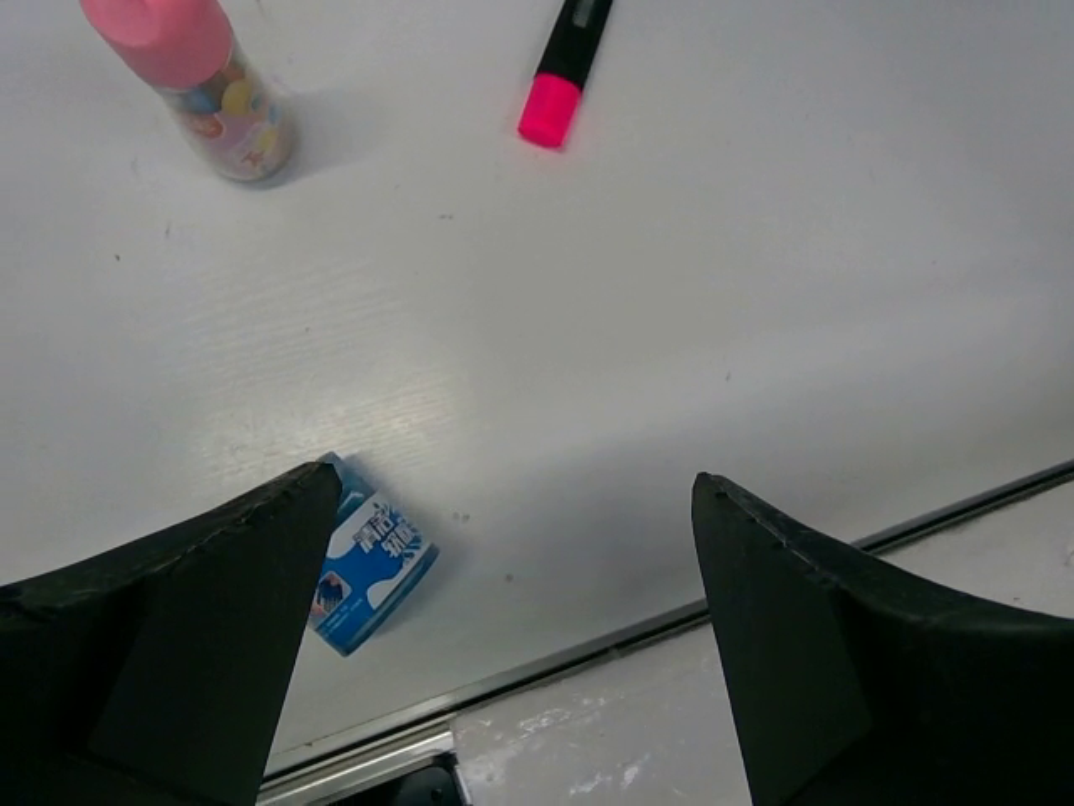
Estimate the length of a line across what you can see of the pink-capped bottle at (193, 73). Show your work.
Physical span ≈ 3.8 cm
Edges: (163, 98), (234, 39)
Apparent span = √((234 - 163)² + (98 - 39)²) = 92 px
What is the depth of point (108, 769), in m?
0.076
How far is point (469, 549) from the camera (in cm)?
34.3
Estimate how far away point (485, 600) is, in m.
0.342
